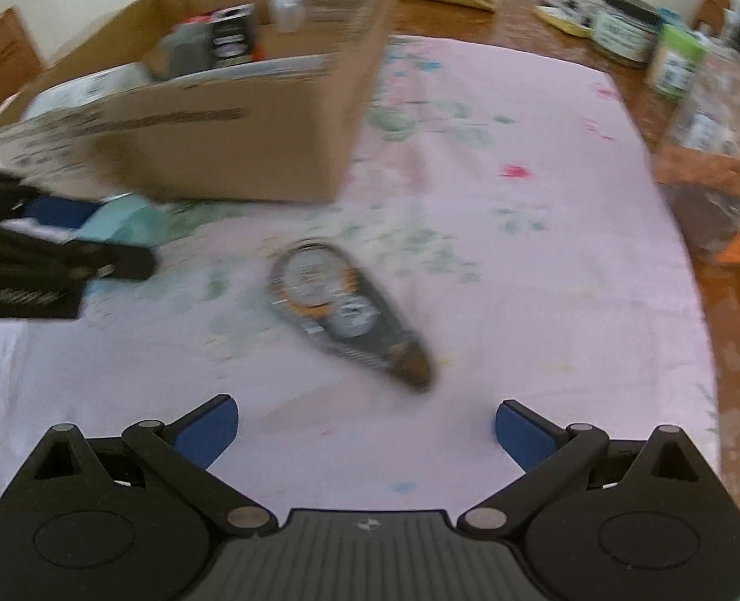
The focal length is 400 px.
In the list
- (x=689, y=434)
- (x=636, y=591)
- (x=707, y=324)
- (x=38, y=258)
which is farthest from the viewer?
(x=707, y=324)

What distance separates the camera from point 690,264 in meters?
0.186

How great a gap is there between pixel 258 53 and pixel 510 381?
0.258 m

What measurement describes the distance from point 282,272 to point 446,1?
41.4 centimetres

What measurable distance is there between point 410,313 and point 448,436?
0.055 m

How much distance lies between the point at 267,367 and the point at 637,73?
0.460m

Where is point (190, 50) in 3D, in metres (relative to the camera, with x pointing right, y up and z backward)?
(-0.120, 0.169, -0.213)

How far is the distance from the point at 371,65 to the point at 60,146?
198mm

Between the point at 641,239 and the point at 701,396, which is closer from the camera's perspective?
the point at 701,396

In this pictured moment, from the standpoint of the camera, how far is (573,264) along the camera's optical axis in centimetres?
18.5

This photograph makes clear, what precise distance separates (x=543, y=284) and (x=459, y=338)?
52 mm

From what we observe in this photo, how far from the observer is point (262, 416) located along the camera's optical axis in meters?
0.151

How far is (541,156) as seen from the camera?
0.742ft

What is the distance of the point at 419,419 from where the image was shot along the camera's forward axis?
0.150 meters

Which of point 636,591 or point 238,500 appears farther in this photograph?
point 238,500

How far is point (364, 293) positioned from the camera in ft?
0.548

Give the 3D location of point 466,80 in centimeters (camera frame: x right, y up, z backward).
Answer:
(7.4, 16.9, -27.0)

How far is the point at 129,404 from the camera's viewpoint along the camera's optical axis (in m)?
0.152

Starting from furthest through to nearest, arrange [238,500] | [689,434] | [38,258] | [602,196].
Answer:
[602,196]
[689,434]
[38,258]
[238,500]

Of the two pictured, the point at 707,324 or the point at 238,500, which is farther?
the point at 707,324

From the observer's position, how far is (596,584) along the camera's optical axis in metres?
0.036

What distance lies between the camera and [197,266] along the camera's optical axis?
0.616 feet

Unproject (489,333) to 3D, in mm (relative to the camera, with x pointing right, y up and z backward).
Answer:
(51, -14, -167)
